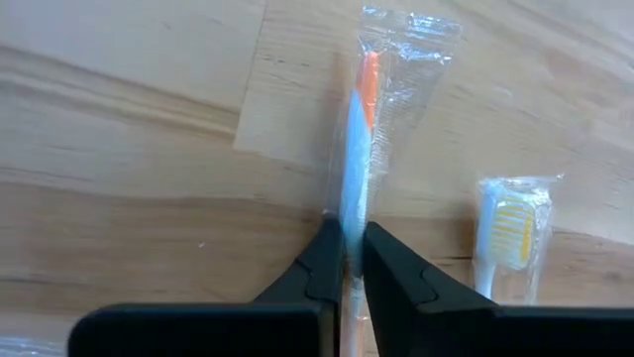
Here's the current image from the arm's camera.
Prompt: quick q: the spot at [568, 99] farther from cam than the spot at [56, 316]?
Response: yes

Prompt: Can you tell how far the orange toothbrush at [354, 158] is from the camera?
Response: about 10.4 cm

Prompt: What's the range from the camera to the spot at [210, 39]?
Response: about 9.0 cm

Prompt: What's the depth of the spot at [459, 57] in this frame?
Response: about 11.7 cm

